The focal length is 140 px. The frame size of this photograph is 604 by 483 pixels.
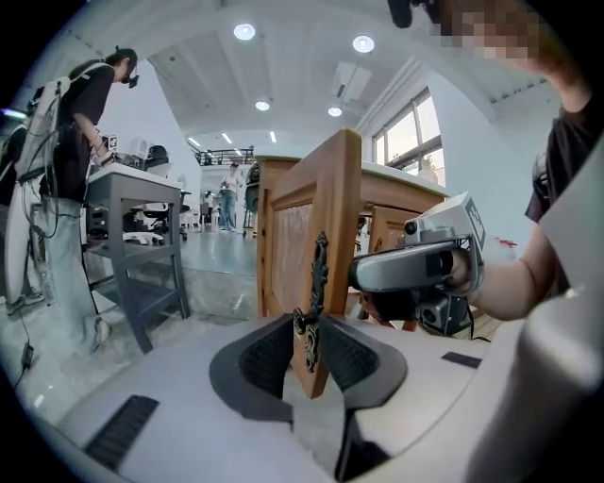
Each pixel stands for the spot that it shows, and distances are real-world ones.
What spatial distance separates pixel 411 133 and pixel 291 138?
536.5cm

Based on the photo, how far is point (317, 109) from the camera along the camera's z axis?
4543 mm

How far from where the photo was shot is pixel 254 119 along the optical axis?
4.984 meters

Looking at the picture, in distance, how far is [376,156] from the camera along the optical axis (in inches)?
187.85

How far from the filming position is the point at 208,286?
2.252 ft

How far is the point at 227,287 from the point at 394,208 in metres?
0.824

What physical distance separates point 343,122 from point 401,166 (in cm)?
350.1

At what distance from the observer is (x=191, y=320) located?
636 mm

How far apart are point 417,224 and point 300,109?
23.019 feet

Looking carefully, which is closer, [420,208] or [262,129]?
[420,208]

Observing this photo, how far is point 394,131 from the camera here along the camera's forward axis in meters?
3.556

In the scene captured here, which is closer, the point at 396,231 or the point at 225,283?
the point at 396,231

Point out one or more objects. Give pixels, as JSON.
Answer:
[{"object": "ornate dark handle", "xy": [319, 274]}]

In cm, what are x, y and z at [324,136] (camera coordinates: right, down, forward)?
(92.5, -508.0, 586.8)

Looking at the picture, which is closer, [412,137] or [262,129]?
[412,137]

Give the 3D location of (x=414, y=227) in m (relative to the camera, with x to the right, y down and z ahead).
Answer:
(0.136, -0.018, 0.151)

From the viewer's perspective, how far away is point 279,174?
29.6 centimetres

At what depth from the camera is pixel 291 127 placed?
18.238 feet
